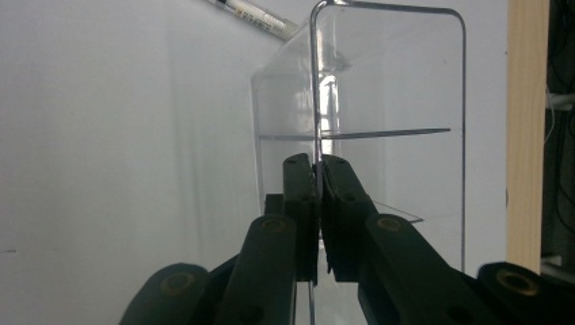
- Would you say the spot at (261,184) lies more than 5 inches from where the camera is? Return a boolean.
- True
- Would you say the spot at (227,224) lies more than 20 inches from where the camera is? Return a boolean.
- False
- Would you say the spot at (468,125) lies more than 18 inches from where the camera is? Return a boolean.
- False
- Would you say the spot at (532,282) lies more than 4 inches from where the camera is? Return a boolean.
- False
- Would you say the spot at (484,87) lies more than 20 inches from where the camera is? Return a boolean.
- False
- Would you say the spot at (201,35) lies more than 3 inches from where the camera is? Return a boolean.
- True
